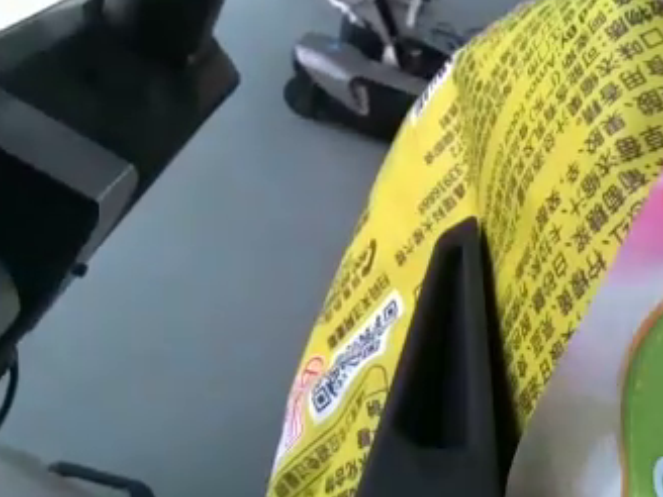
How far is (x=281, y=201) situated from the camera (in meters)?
1.96

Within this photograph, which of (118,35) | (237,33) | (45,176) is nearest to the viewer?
(45,176)

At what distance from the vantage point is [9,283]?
1.398ft

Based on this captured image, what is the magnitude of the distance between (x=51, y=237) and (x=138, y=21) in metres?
0.20

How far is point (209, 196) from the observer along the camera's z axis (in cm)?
189.6

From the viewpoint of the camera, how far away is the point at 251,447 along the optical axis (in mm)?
1358

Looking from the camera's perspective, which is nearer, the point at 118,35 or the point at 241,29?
the point at 118,35

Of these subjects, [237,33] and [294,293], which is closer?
[294,293]

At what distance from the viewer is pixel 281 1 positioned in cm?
294.3

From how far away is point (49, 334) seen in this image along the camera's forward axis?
1.47 metres

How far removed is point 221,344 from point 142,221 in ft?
1.37

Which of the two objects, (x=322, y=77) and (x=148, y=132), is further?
(x=322, y=77)

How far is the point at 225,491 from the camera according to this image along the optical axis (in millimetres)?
1279

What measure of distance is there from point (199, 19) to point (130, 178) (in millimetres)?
153

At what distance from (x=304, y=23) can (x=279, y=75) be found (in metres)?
0.48

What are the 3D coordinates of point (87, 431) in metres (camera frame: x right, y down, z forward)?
(-0.448, 0.347, 1.324)

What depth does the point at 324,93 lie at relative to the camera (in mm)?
2202

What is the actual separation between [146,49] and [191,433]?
0.95m

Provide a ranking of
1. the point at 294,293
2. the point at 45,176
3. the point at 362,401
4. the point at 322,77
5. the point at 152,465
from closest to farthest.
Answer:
the point at 362,401
the point at 45,176
the point at 152,465
the point at 294,293
the point at 322,77

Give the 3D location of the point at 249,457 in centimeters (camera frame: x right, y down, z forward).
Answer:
(-15.7, 41.7, 134.1)

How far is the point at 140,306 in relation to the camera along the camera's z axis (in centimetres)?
157.2

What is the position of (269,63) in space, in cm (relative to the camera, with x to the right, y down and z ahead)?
(-20.9, -66.8, 251.9)

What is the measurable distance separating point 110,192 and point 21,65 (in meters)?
0.12
